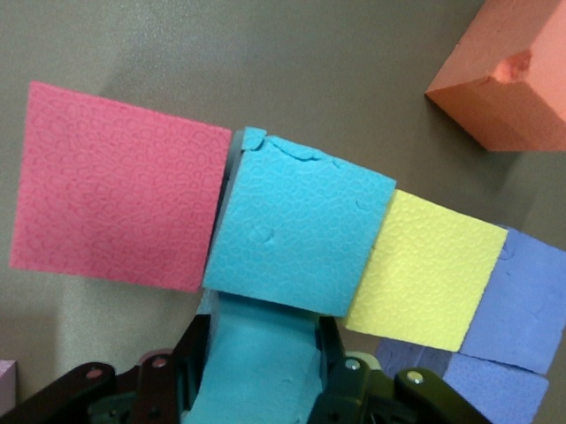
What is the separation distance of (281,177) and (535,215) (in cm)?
20.2

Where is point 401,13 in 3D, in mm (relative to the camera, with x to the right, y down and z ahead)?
(61, -107, 180)

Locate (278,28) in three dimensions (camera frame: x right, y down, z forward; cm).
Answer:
(-0.4, -9.2, 16.8)

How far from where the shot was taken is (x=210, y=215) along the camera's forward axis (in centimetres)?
11.9

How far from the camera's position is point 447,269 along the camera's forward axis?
0.142 metres

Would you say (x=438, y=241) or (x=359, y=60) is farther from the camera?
(x=359, y=60)

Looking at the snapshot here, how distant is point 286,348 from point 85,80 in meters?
0.146

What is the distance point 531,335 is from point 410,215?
0.098 meters

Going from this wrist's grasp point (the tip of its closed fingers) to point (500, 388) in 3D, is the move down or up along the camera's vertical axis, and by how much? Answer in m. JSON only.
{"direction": "down", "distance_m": 0.022}

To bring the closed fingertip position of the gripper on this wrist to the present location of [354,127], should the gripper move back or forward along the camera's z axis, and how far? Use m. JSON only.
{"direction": "forward", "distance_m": 0.022}

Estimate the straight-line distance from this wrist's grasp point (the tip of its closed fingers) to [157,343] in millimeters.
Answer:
63

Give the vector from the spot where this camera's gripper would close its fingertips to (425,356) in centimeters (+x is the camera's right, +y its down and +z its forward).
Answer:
(8.2, 1.0, 1.0)

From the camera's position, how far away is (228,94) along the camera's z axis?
16.8 centimetres

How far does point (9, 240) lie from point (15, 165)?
1.39 inches

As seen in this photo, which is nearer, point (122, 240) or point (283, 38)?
point (122, 240)

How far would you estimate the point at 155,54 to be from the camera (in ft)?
0.517

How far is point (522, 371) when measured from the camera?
0.168 metres

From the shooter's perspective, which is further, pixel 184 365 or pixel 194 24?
pixel 194 24

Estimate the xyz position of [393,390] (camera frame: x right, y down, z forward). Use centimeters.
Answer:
(3.4, 5.6, 10.9)

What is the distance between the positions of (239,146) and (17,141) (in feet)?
0.357

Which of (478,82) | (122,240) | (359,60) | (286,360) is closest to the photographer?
(122,240)

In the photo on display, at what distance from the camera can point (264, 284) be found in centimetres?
12.6

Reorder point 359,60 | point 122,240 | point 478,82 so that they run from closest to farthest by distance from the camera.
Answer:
point 122,240 → point 478,82 → point 359,60

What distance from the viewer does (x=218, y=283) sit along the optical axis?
122 mm

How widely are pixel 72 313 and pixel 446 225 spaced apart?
0.595ft

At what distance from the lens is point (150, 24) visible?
15.5 cm

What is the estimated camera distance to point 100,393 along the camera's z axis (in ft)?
0.336
